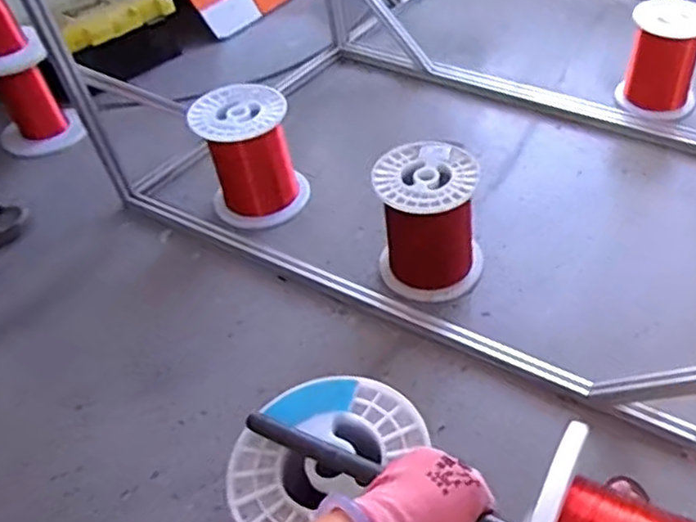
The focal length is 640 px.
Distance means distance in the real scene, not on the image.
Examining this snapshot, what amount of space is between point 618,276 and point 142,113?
1.375m

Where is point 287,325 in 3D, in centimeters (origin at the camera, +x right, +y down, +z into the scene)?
(-10.3, 12.2, 124.1)

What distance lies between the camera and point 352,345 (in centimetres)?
117.3

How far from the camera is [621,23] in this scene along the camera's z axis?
1.963 m

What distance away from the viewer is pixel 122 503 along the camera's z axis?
41.28 inches

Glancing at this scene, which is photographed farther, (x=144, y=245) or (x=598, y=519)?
(x=144, y=245)

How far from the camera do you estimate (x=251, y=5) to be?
2.141 m

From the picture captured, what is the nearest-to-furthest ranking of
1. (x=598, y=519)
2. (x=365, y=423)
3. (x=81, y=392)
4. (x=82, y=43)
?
(x=598, y=519), (x=365, y=423), (x=81, y=392), (x=82, y=43)

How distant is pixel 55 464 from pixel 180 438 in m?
0.198

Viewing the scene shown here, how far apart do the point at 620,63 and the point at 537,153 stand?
0.509m

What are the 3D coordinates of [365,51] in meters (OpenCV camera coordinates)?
(0.066, -0.620, 1.929)

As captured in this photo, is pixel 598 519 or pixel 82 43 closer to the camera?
pixel 598 519

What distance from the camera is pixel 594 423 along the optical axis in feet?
3.195

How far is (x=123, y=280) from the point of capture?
1.405 meters

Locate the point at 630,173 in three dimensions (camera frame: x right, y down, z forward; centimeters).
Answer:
(68.7, -21.2, 145.3)

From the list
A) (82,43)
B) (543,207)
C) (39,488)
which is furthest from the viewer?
(82,43)

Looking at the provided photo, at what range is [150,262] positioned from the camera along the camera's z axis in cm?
141.8

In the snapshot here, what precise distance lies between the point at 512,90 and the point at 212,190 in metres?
0.823

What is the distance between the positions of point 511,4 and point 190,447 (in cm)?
175.5

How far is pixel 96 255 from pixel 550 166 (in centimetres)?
101.7

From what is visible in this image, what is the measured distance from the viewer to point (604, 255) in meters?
1.285

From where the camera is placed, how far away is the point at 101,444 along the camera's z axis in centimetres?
114.4

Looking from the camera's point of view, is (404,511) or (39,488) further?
(39,488)
